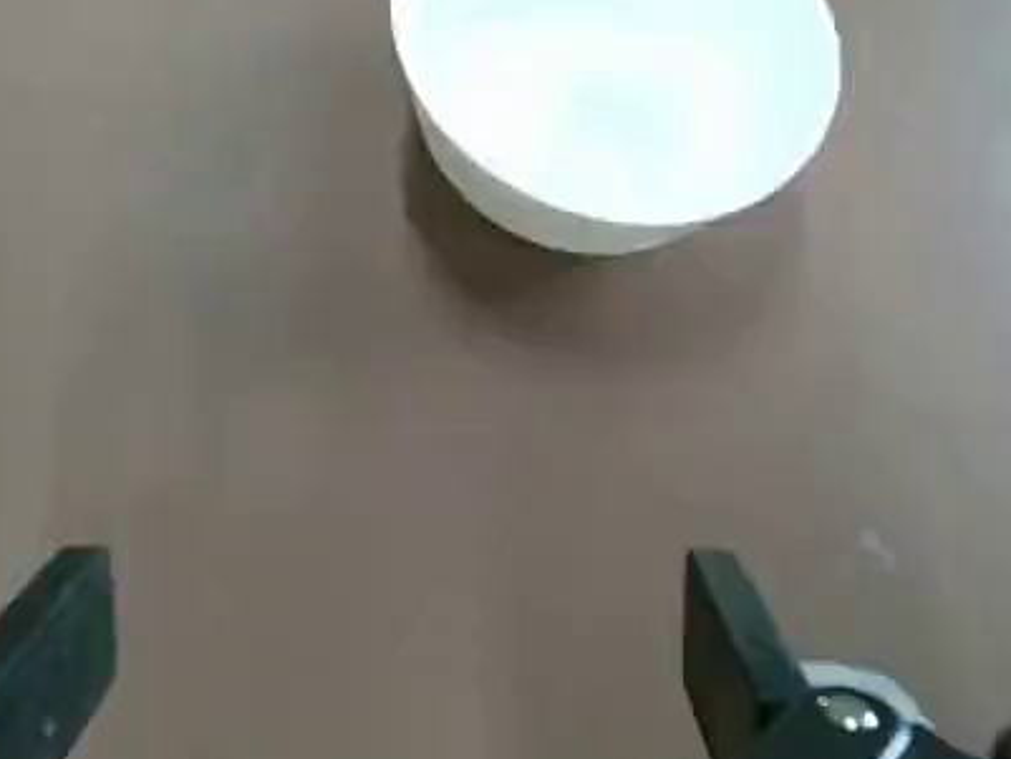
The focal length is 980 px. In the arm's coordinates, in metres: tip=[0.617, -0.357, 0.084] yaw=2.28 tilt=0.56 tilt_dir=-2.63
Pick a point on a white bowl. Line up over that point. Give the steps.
White bowl: at (616, 41)
Where the gripper would land: (384, 604)
Gap right in the image ~ 0.066 m
Gap up in the image ~ 0.162 m
Image right, in the arm's axes = (cos(yaw), sin(yaw)) = (cos(2.28), sin(2.28)) = (-0.651, 0.759)
Image up, in the arm's axes = (-sin(yaw), cos(yaw)) = (-0.759, -0.651)
Move = gap right * image right + gap up * image up = 0.066 * (-0.651, 0.759) + 0.162 * (-0.759, -0.651) = (-0.166, -0.055) m
Target = tip + move = (0.617, -0.357) + (-0.166, -0.055) = (0.451, -0.412) m
Length of the move = sqrt((-0.166)**2 + (-0.055)**2) = 0.175 m
Lined up already (within 0.02 m)? 0.175 >= 0.02, so no
